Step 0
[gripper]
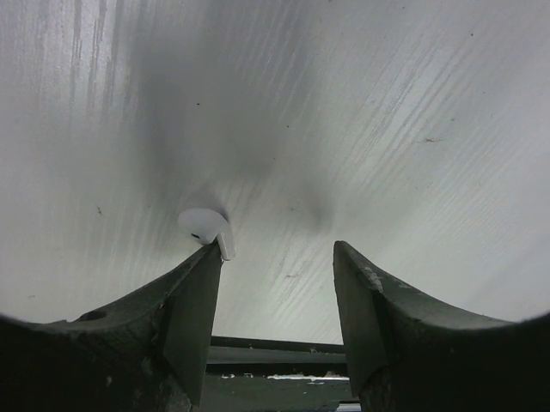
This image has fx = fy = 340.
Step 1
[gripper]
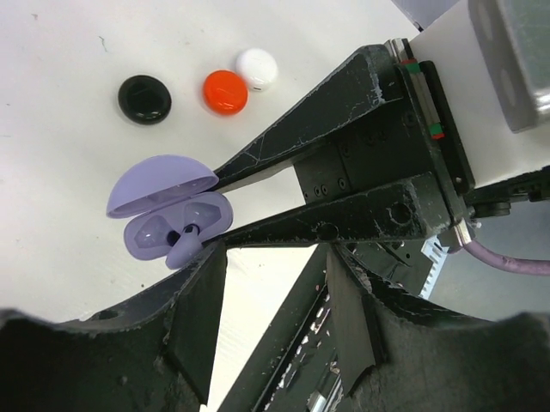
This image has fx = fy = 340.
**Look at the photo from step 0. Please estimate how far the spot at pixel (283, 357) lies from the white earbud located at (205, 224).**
13.4 cm

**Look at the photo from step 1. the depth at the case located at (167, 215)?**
14.4 cm

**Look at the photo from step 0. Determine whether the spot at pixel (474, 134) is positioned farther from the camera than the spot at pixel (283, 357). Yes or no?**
no

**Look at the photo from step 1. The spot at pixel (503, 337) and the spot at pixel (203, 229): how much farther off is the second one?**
10.9 cm

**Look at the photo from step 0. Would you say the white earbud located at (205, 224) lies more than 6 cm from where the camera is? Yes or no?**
yes

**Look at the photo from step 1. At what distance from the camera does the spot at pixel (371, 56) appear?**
10.9 cm

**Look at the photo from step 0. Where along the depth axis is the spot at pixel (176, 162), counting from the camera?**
11.9 cm

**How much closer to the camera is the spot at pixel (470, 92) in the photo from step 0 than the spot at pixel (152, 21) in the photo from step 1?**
22.8 cm

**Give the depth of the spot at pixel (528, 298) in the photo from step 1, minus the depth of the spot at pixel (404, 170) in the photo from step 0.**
37.2 cm

